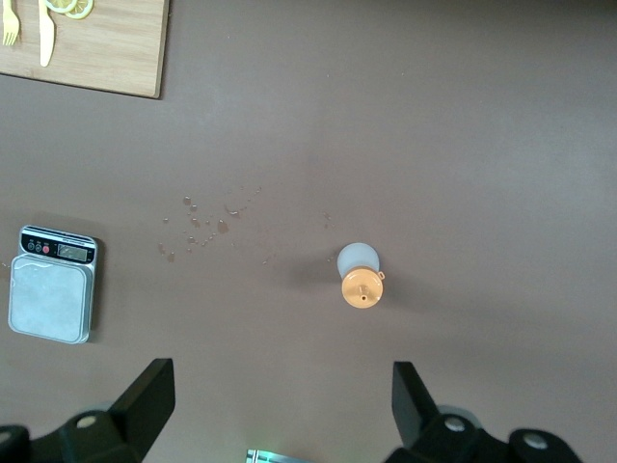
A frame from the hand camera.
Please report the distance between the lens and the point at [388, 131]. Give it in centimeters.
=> 60.5
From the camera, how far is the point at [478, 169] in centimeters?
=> 60.0
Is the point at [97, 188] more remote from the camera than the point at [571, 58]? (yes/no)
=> Yes.
